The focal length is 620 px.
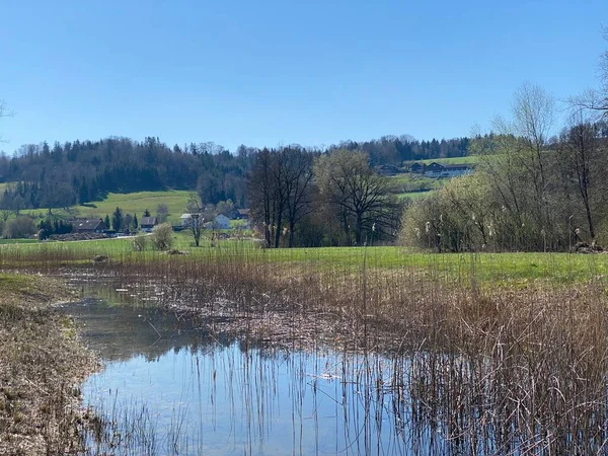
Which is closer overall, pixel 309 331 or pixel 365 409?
pixel 365 409

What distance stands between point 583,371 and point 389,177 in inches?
1778

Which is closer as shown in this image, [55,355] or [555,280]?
[55,355]

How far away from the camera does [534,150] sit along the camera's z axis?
3197 cm

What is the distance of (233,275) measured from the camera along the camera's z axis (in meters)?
20.1

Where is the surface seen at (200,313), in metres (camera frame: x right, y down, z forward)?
(-2.76, 2.28, 16.39)

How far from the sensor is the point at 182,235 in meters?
64.1

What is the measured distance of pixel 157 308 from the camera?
709 inches

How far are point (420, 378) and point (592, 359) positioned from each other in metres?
2.08

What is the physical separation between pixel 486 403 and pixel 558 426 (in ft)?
4.06

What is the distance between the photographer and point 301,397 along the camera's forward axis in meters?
8.52

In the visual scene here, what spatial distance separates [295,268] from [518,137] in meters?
16.5

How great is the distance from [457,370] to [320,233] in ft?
136

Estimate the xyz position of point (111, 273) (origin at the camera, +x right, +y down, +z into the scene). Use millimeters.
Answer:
(-9584, 2251, 30781)

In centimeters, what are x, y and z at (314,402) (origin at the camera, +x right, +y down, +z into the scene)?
(14, 233, 823)

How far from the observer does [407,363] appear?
884 cm

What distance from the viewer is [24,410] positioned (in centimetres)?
698

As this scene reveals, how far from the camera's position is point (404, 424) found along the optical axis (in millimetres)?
7203

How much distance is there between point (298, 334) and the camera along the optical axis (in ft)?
40.9

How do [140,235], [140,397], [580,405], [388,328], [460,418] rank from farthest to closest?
1. [140,235]
2. [388,328]
3. [140,397]
4. [460,418]
5. [580,405]

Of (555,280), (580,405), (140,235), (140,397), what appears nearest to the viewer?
(580,405)

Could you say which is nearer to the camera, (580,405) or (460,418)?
(580,405)

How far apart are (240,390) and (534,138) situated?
2773 cm
